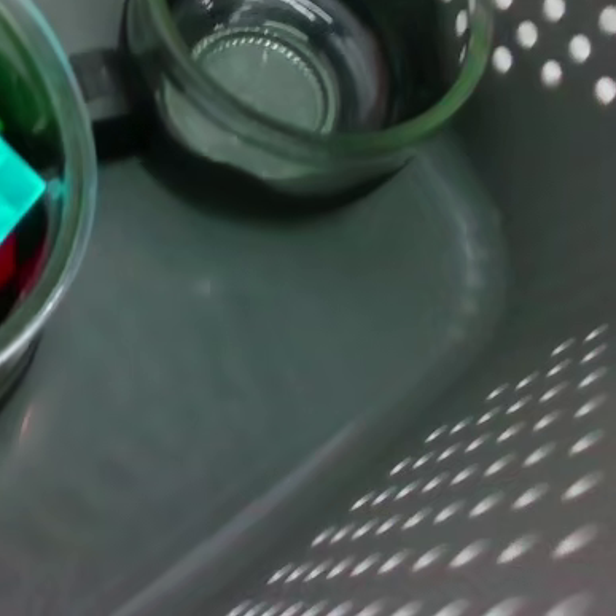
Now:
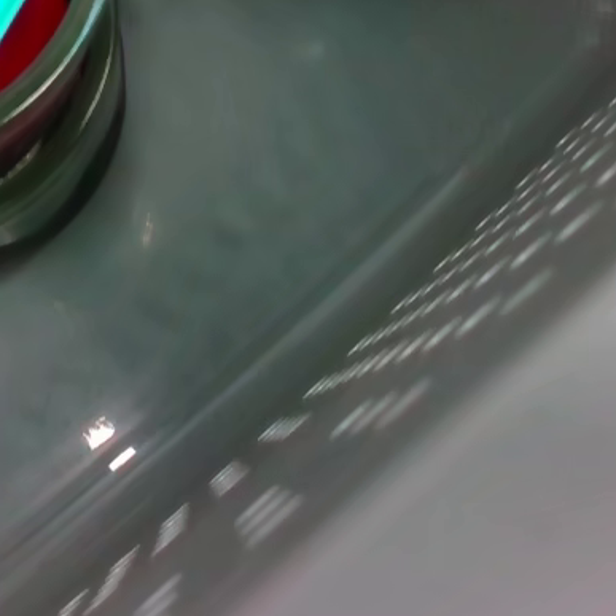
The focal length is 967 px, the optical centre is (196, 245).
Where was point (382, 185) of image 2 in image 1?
[263, 441]
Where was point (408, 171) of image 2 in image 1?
[288, 430]
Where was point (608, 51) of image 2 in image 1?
[470, 348]
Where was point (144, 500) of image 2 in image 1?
out of view
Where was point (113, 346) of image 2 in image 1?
out of view
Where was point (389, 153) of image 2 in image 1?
[273, 411]
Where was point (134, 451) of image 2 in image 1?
out of view
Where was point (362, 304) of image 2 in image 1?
[231, 557]
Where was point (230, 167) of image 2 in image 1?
[125, 403]
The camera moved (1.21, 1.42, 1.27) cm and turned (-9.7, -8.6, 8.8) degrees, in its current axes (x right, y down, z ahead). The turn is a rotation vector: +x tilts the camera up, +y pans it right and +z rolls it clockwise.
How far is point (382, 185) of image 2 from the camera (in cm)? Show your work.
Match in image 1: (263, 441)
Lens distortion: small
Corrected for the turn = (263, 441) rotated by (9.7, 8.6, -8.8) degrees = (426, 254)
Shift in y = 254 - 185 = 69 px
Pixels from centre = 254 - 245 = 9 px
Depth = (focal length · move down - pixels from centre · move ahead) / shift = (967 · 1.42 - 9 · 1.27) / 69 = (1373.14 - 11.43) / 69 = 1361.71 / 69 = 19.7 cm
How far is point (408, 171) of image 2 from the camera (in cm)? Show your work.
Match in image 1: (288, 430)
Lens distortion: small
Corrected for the turn = (288, 430) rotated by (9.7, 8.6, -8.8) degrees = (450, 240)
Shift in y = 240 - 171 = 69 px
Pixels from centre = 240 - 245 = -5 px
Depth = (focal length · move down - pixels from centre · move ahead) / shift = (967 · 1.42 - (-5) · 1.27) / 69 = (1373.14 - (-6.35)) / 69 = 1379.49 / 69 = 20.0 cm
